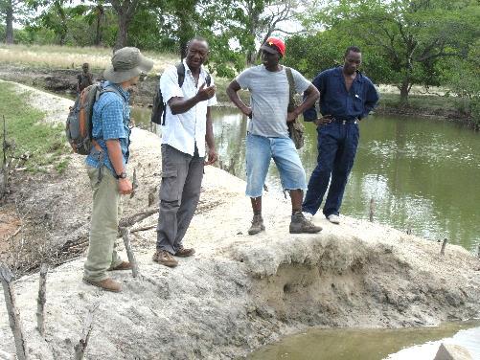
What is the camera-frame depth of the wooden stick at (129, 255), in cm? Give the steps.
Edges: (123, 226), (136, 277)
Actual size parallel to the image plane ≈ 40.1 cm
Apparent size = sqrt((136 - 123)^2 + (277 - 226)^2) = 53 px
Focal length ≈ 650 px
Depth = focal length * actual size / apparent size = 650 * 40.1 / 53 = 491.8 cm
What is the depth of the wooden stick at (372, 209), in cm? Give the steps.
Edges: (372, 197), (371, 221)
Actual size parallel to the image plane ≈ 33.6 cm
Apparent size = sqrt((372 - 371)^2 + (221 - 197)^2) = 24 px
Depth = focal length * actual size / apparent size = 650 * 33.6 / 24 = 910.0 cm
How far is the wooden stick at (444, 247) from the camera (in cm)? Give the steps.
Edges: (446, 237), (441, 254)
Actual size parallel to the image plane ≈ 20.1 cm
Apparent size = sqrt((446 - 441)^2 + (254 - 237)^2) = 18 px
Depth = focal length * actual size / apparent size = 650 * 20.1 / 18 = 725.8 cm
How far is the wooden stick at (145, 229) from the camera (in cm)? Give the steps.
Edges: (129, 231), (157, 226)
Actual size parallel to the image plane ≈ 29.0 cm
Apparent size = sqrt((157 - 129)^2 + (231 - 226)^2) = 28 px
Depth = focal length * actual size / apparent size = 650 * 29.0 / 28 = 673.2 cm
